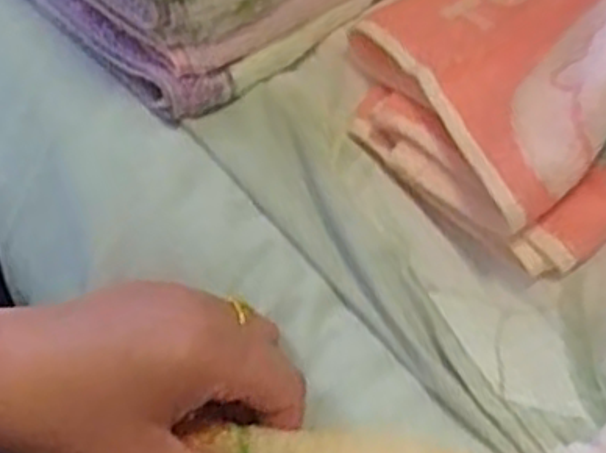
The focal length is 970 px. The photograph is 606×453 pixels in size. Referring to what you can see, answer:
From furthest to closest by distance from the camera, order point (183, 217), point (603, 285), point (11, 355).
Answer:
point (183, 217)
point (603, 285)
point (11, 355)

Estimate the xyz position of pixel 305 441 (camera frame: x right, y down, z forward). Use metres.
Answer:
(0.001, 0.083, 0.381)

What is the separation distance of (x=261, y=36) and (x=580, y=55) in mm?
149

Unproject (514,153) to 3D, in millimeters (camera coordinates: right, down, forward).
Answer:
(86, -29, 393)

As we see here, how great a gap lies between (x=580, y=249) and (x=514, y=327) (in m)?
0.042

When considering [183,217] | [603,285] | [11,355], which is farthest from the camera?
[183,217]

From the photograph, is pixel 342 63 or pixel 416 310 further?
pixel 342 63

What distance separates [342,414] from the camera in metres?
0.406

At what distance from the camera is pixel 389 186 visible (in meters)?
0.434

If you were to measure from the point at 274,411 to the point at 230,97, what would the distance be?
158mm

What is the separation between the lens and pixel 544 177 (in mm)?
386

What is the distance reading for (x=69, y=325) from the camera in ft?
1.207

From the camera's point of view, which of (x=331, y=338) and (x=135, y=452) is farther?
(x=331, y=338)

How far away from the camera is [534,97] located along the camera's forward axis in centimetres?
40.4

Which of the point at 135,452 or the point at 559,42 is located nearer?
the point at 135,452

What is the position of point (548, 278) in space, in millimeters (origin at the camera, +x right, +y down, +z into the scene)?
(104, 22, 410)

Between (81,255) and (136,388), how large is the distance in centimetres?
13.0

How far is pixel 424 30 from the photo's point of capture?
1.481 ft

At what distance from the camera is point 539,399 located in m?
0.387

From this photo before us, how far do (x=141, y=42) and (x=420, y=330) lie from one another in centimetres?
18.5

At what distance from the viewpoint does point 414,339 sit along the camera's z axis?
406 millimetres

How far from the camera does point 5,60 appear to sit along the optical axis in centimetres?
50.6

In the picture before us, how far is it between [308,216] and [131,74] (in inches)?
4.32
